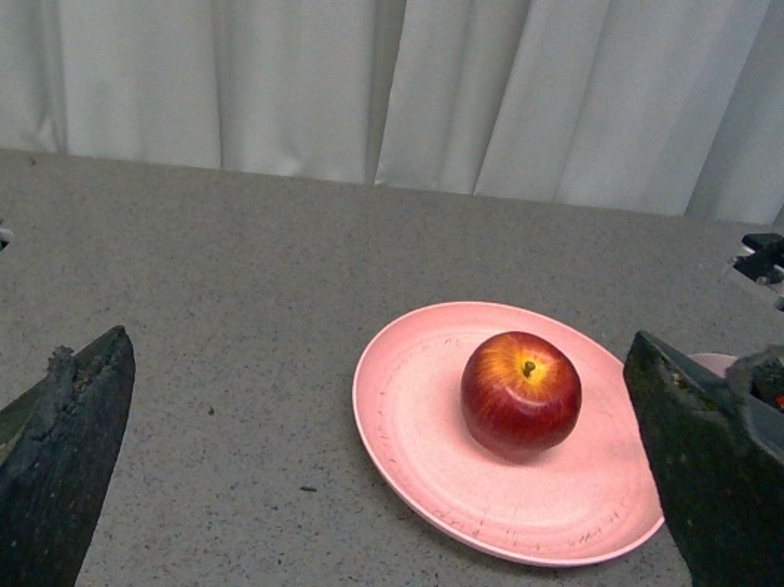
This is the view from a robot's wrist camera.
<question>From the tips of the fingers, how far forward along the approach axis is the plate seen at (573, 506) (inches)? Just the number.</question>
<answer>6.5</answer>
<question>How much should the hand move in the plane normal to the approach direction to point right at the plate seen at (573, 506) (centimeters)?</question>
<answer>15.6 right; 27.5 down</answer>
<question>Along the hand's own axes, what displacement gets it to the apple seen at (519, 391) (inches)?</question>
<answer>4.7 right; 8.2 down; 8.0 forward</answer>
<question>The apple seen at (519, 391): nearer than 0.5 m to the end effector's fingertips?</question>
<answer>Yes.</answer>
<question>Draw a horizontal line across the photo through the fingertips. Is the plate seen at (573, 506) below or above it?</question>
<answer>Below.</answer>
